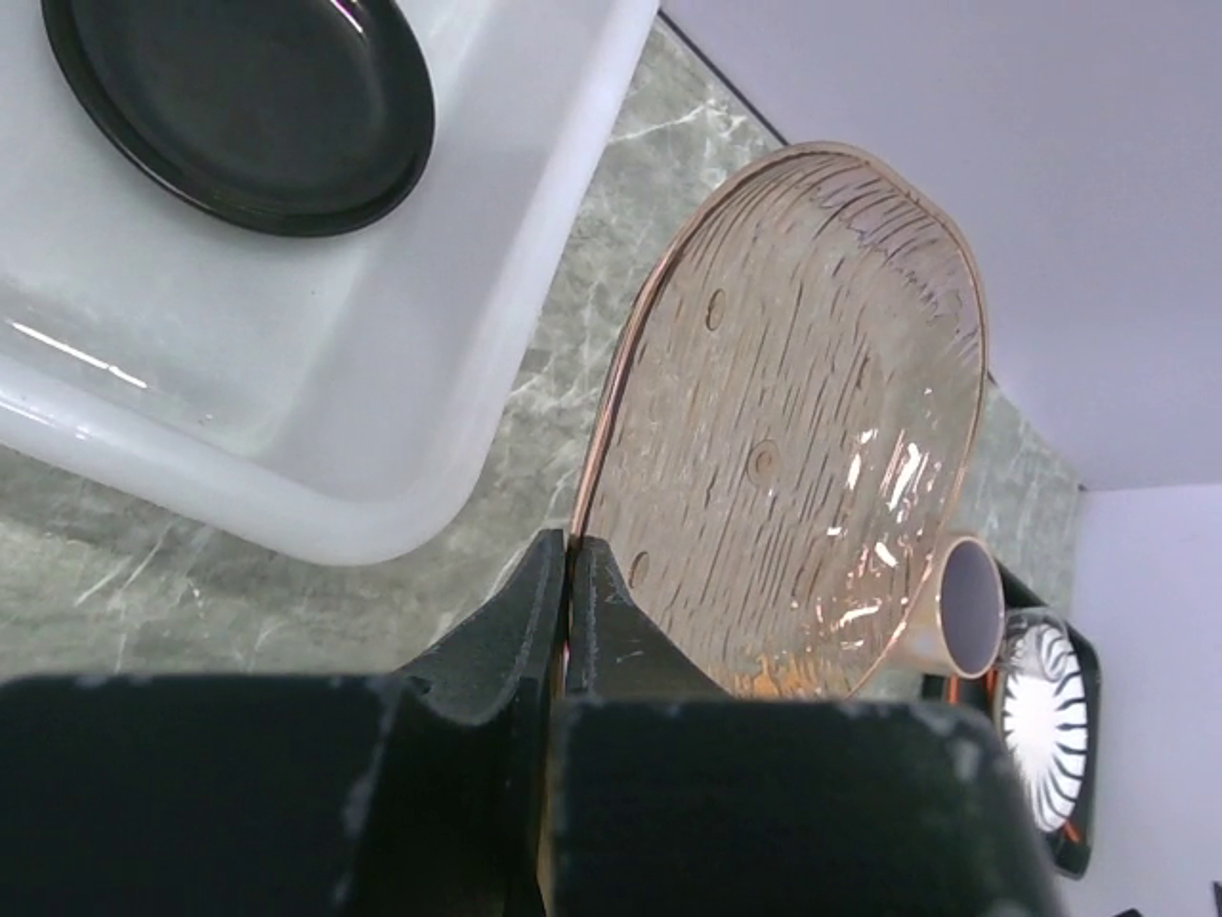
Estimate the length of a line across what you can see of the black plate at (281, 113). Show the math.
Physical size ≈ 13.9 cm
Opposite edges: (94, 118), (434, 118)
Size in the image = 434 - 94 = 340 px
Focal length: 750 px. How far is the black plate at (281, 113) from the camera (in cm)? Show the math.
Depth = focal length × physical size / size in the image = 750 × 13.9 / 340 = 30.7 cm
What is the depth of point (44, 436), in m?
0.168
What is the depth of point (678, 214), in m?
0.492
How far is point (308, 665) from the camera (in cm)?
31.8
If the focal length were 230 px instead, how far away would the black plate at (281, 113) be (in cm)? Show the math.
Depth = focal length × physical size / size in the image = 230 × 13.9 / 340 = 9.4 cm
